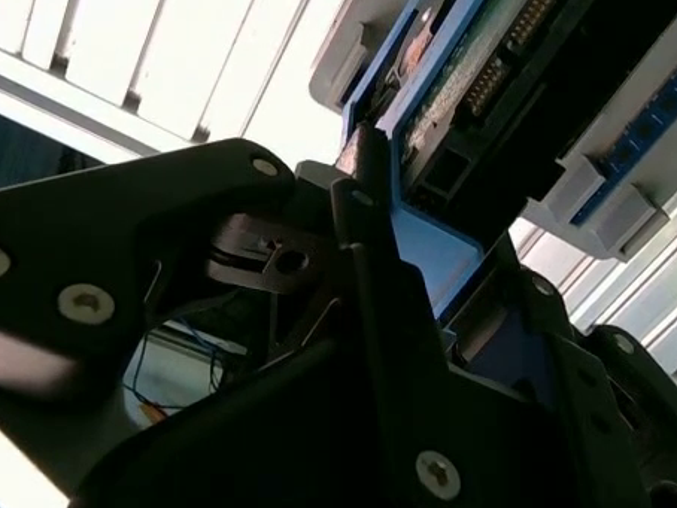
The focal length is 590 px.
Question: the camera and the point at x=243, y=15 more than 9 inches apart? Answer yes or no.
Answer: yes

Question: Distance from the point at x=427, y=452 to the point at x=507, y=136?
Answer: approx 3.0 inches

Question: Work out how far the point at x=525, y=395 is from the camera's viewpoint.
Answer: The point at x=525, y=395 sits about 3.8 inches away.

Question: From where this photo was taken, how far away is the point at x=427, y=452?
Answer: Roughly 2.8 inches from the viewpoint.

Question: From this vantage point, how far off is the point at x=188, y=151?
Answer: Estimated at 4.2 inches.

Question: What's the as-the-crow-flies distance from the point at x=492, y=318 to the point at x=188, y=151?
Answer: My estimate is 2.9 inches.

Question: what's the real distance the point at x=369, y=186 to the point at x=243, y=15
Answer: Straight line: 8.0 inches.

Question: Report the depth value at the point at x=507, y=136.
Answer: Roughly 4.8 inches.

